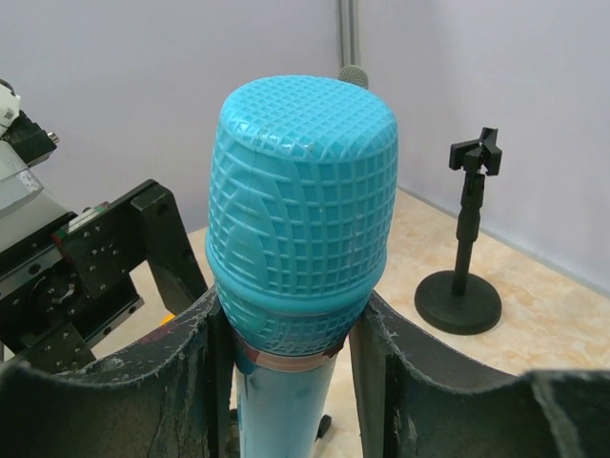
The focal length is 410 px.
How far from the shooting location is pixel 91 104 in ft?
2.076

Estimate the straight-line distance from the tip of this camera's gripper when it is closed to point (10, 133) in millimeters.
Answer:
132

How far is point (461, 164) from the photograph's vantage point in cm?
43.4

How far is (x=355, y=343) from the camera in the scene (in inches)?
4.08

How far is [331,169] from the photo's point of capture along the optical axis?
7.8 cm

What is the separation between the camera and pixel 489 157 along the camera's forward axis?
1.362 ft

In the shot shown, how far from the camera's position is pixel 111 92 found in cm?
63.9

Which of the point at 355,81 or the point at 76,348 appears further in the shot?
the point at 355,81

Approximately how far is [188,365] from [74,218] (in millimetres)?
164

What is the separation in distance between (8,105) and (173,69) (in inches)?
22.11

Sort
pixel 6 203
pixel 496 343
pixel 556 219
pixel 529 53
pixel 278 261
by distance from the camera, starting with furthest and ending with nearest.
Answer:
pixel 556 219 → pixel 529 53 → pixel 496 343 → pixel 6 203 → pixel 278 261

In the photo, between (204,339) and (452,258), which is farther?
(452,258)

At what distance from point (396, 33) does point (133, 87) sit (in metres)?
0.455

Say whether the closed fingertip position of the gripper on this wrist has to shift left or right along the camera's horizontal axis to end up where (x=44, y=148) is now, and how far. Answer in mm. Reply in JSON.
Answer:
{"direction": "left", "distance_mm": 107}

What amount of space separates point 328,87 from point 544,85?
571mm

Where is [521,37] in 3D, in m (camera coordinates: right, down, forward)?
(0.288, -0.254, 0.543)

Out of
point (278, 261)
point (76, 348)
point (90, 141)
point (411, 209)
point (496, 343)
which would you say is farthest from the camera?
point (411, 209)

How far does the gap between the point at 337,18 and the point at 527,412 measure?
87.3cm

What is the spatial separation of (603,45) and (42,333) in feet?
1.988

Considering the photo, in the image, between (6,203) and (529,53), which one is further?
(529,53)

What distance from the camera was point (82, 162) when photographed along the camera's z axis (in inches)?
25.95

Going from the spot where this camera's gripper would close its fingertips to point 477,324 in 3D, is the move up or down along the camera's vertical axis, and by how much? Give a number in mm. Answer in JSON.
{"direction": "down", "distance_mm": 96}

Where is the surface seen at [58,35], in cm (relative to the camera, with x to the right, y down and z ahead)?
(-34.5, -27.0, 57.4)

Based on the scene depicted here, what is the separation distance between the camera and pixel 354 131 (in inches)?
3.13

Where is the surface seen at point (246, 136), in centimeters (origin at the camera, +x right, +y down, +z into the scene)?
(-1.1, -1.7, 7.7)

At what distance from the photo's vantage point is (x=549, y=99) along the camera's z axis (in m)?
0.542

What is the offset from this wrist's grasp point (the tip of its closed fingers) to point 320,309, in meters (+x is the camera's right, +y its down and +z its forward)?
(0.007, -0.003, -0.056)
